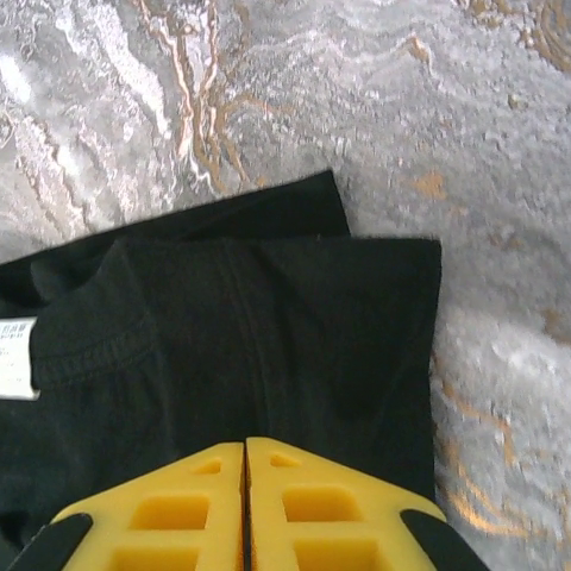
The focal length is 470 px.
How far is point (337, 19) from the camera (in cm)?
14.3
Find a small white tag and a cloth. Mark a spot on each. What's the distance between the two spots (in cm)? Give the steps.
Small white tag: pixel (1, 359), depth ≈ 16.1 cm
Cloth: pixel (228, 320), depth ≈ 12.6 cm
Offset across the image ≈ 8.2 cm
Depth offset = 16.1 - 12.6 = 3.5 cm
Distance = sqrt(offset across the image^2 + depth offset^2) = sqrt(8.2^2 + 3.5^2) = 8.9 cm
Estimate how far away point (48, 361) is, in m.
0.153
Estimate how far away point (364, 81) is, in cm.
13.9
